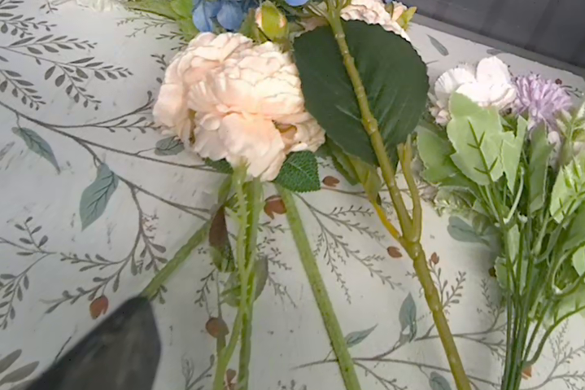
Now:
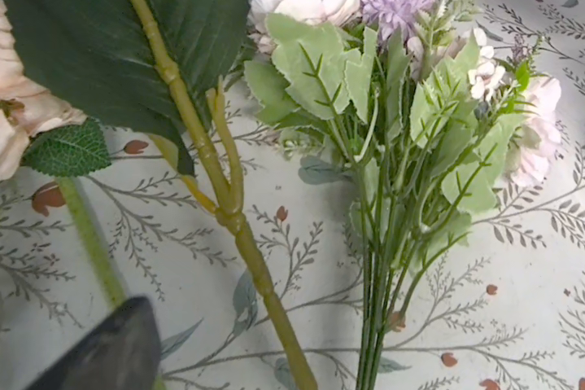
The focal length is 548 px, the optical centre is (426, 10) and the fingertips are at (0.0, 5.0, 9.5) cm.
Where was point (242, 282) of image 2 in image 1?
[406, 304]
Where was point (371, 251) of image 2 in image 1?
[512, 301]
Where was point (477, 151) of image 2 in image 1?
out of view
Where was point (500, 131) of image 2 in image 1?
out of view
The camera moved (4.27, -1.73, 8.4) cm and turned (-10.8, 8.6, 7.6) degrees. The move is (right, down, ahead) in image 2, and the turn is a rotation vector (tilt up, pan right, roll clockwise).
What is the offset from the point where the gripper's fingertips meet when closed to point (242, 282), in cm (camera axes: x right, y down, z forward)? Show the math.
Match in image 1: (406, 304)
Lens distortion: small
Without the rotation = (406, 304) rotated by (10.8, -8.6, -7.6) degrees = (358, 190)
Disparity in x = 358 - 242 = 116 px
Pixels from centre = 358 - 426 = -68 px
Depth = (focal length * move right - pixels from centre * move ahead) / disparity = (548 * 4.27 - (-68) * 8.4) / 116 = (2339.96 - (-571.2)) / 116 = 2911.16 / 116 = 25.1 cm
Right of the camera ≈ -8.4 cm
Down from the camera ≈ 11.7 cm
Offset = (right, down, depth) - fingertips = (-8.4, 11.7, 25.1) - (0.0, 5.0, 9.5) = (-8.4, 6.7, 15.6) cm
If I closed now, would that point be between the fingertips? no
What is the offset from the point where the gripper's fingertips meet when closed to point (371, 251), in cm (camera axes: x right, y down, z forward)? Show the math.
Match in image 1: (512, 301)
Lens distortion: small
Without the rotation = (512, 301) rotated by (10.8, -8.6, -7.6) degrees = (454, 169)
Disparity in x = 454 - 371 = 83 px
Pixels from centre = 454 - 426 = 28 px
Depth = (focal length * move right - pixels from centre * move ahead) / disparity = (548 * 4.27 - 28 * 8.4) / 83 = (2339.96 - 235.2) / 83 = 2104.76 / 83 = 25.4 cm
Right of the camera ≈ -2.5 cm
Down from the camera ≈ 10.4 cm
Offset = (right, down, depth) - fingertips = (-2.5, 10.4, 25.4) - (0.0, 5.0, 9.5) = (-2.5, 5.4, 15.9) cm
If I closed now, would that point be between the fingertips? no
